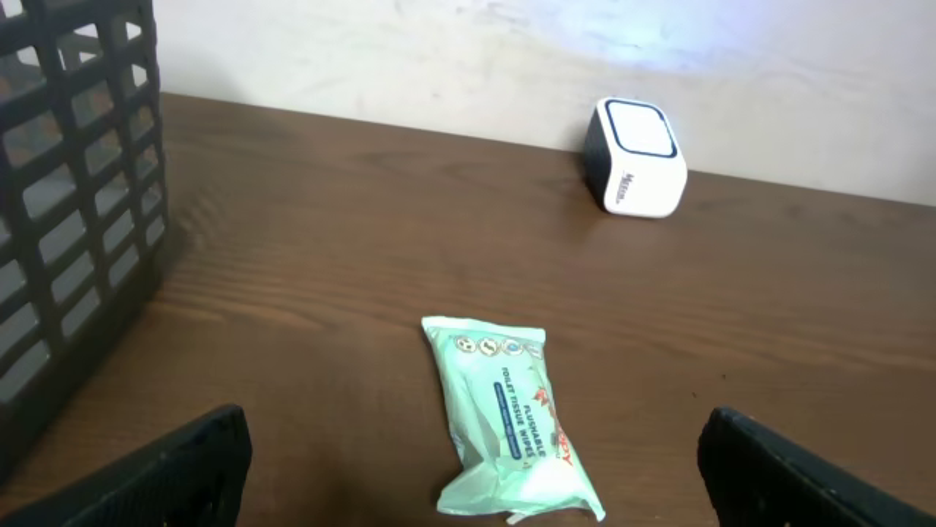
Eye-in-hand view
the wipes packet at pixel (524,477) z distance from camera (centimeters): 23
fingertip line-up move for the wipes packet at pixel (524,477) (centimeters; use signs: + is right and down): [3, 12]
